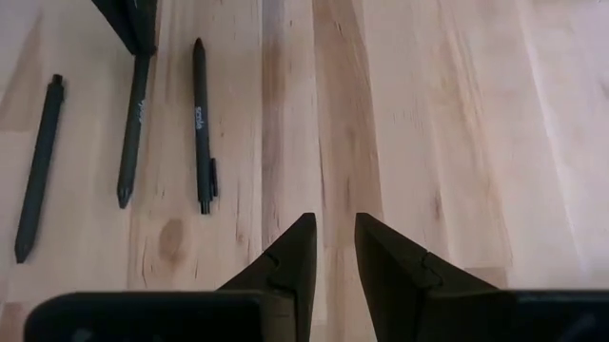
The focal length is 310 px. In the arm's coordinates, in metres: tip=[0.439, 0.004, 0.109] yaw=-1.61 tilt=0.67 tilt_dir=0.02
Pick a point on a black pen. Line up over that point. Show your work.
Black pen: at (53, 100)
Spot straight below the gripper: (332, 246)
Error right in the image ~ -0.224 m
Error up in the image ~ 0.113 m
Image right, in the arm's axes = (cos(yaw), sin(yaw)) = (cos(-1.61), sin(-1.61)) = (-0.039, -0.999)
Image up, in the arm's axes = (-sin(yaw), cos(yaw)) = (0.999, -0.039)
Move = error right * image right + error up * image up = -0.224 * (-0.039, -0.999) + 0.113 * (0.999, -0.039) = (0.122, 0.219) m
New position = tip + move = (0.439, 0.004) + (0.122, 0.219) = (0.561, 0.223) m
Distance to move = sqrt(0.122**2 + 0.219**2) = 0.251 m
Lined up to begin with (within 0.02 m)? 0.251 >= 0.02, so no
